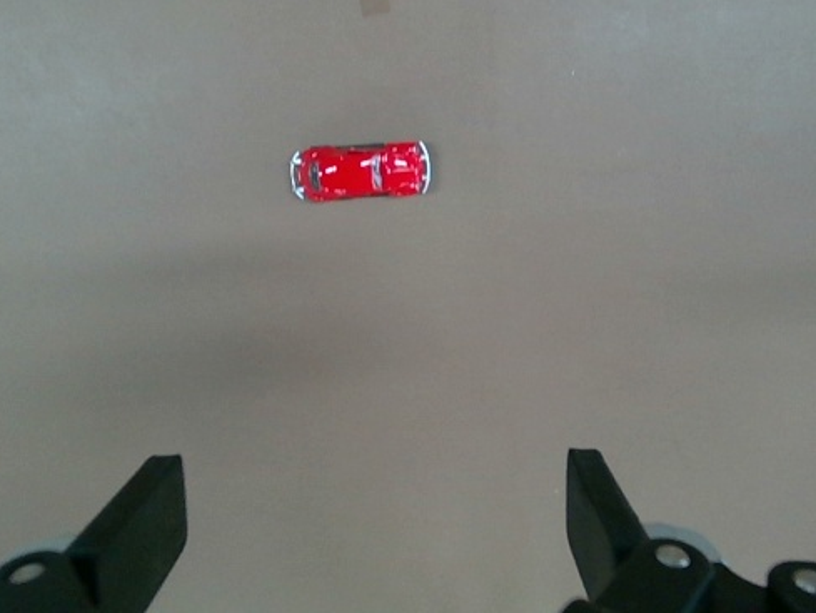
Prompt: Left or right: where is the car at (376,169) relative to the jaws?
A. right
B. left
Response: B

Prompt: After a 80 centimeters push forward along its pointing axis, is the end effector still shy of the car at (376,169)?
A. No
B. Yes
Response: A

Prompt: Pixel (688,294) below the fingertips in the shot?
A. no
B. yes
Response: A

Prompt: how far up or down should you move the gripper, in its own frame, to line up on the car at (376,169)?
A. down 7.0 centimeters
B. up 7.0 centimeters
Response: B

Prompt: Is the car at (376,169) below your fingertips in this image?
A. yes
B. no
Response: B

